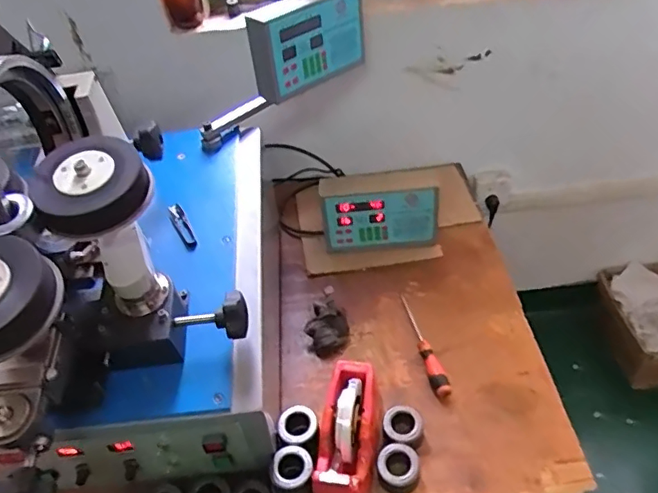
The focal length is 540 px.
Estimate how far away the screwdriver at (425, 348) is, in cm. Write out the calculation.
Edges: (402, 295), (441, 398)
Real size across the view ≈ 19.3 cm
Apparent size = √((441 - 402)² + (398 - 295)²) = 110 px
Distance from the camera = focal length · real size / apparent size = 540 · 19.3 / 110 = 94.7 cm
